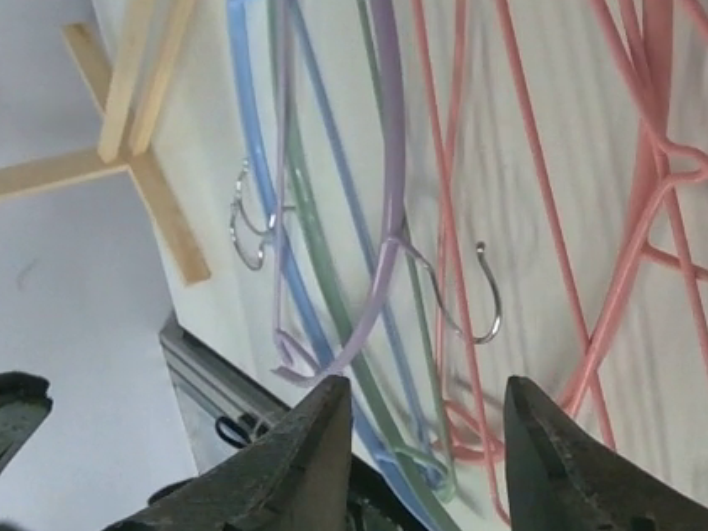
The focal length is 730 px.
(1) Pixel [550, 19] — depth? Roughly is fine.
Solution: 28 centimeters.
(2) What's the depth to pixel [152, 279]? Roughly is fine.
Solution: 88 centimeters.
(3) How far do you reckon pixel [152, 279] is from pixel [231, 118]? Roughly is fine.
Solution: 39 centimeters.
(4) As seen in the photo, which lies farther from the camera: pixel [587, 98] or pixel [362, 394]?
Solution: Pixel [362, 394].
(5) Camera-wise, pixel [231, 118] or pixel [458, 121], which is closer?
Solution: Pixel [458, 121].
(6) distance camera pixel [280, 192]
Roughly is fine.
Solution: 50 centimeters.
(7) how far away is pixel [587, 98] from pixel [550, 19]
Roughly is fine.
Solution: 3 centimeters.
